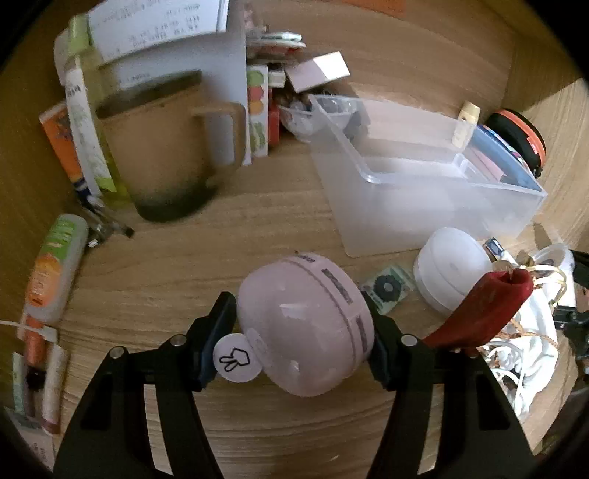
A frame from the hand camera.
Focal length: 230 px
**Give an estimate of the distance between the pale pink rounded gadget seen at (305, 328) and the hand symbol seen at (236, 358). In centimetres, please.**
About 3.0 cm

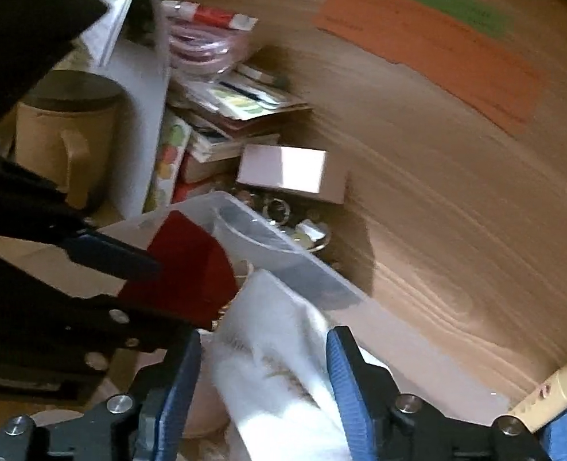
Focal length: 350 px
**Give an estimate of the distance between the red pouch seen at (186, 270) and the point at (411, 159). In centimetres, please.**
About 20.5 cm

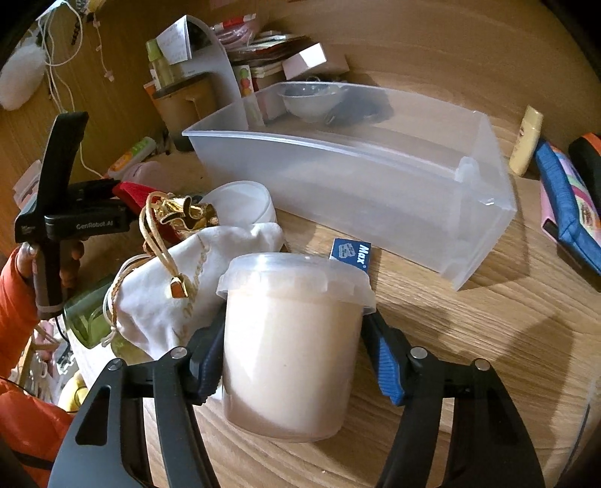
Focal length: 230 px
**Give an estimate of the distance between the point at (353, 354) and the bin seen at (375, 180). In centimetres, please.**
About 8.7 cm

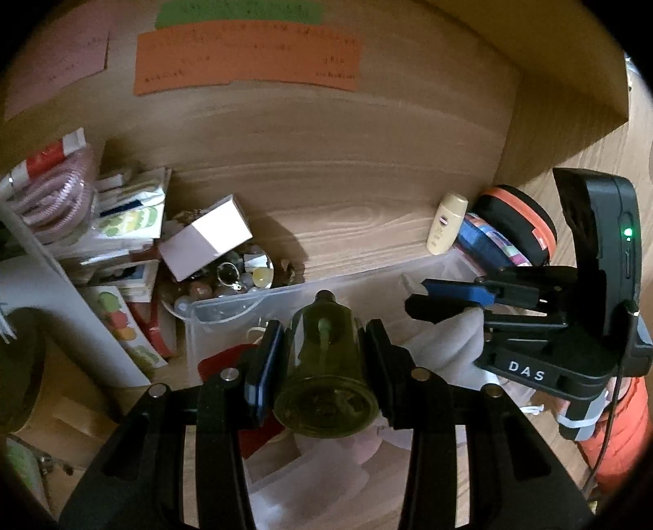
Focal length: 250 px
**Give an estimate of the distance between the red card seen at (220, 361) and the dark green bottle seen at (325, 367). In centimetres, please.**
About 8.4 cm

